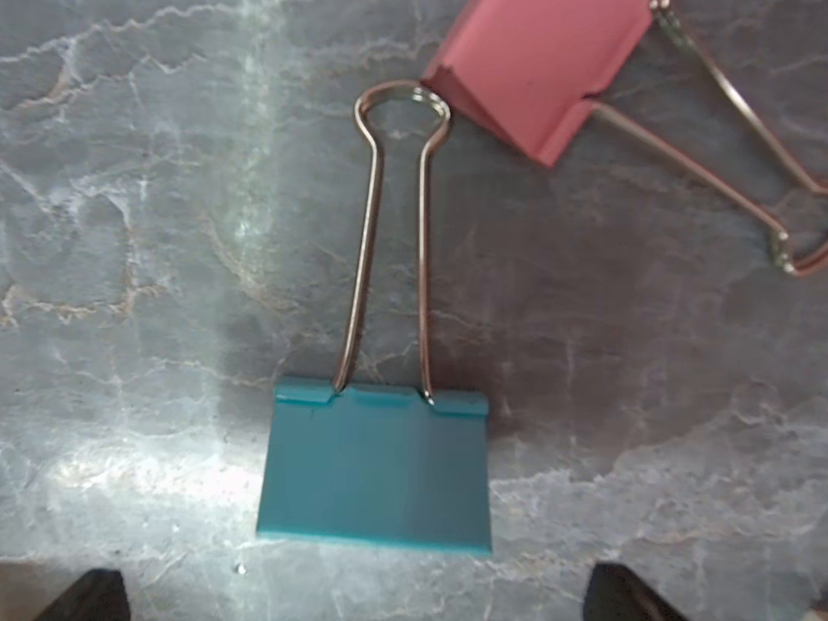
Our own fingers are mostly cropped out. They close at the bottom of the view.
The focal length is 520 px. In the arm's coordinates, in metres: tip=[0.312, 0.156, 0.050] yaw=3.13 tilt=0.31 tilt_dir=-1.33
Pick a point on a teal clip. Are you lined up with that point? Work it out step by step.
Teal clip: at (376, 454)
Where the gripper would land: (358, 545)
Offset right in the picture ≈ 0.003 m
Offset up in the picture ≈ 0.015 m
Picture right, in the arm's axes = (cos(yaw), sin(yaw)) = (cos(3.13), sin(3.13)) = (-1.000, 0.012)
Picture up, in the arm's axes = (-sin(yaw), cos(yaw)) = (-0.012, -1.000)
Move = offset right × picture right + offset up × picture up = 0.003 × (-1.000, 0.012) + 0.015 × (-0.012, -1.000) = (-0.003, -0.015) m
Goal = tip + move = (0.312, 0.156) + (-0.003, -0.015) = (0.309, 0.141) m
Distance to move = √((-0.003)² + (-0.015)²) = 0.015 m
Lined up (within 0.02 m)? 0.015 < 0.02, so yes
